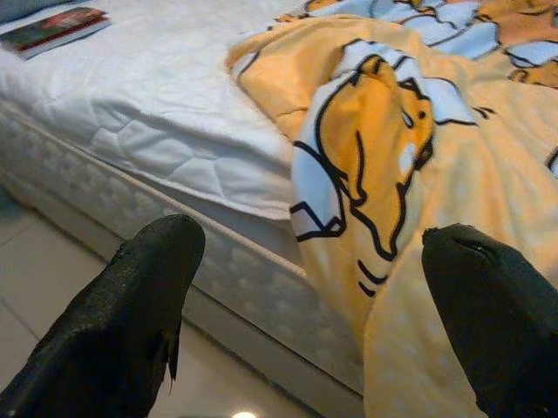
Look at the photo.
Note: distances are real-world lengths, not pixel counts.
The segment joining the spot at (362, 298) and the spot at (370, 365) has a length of 5.6 centimetres.
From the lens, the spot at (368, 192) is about 27.0 centimetres away.
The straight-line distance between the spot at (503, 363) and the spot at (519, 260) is 2.1 centimetres.
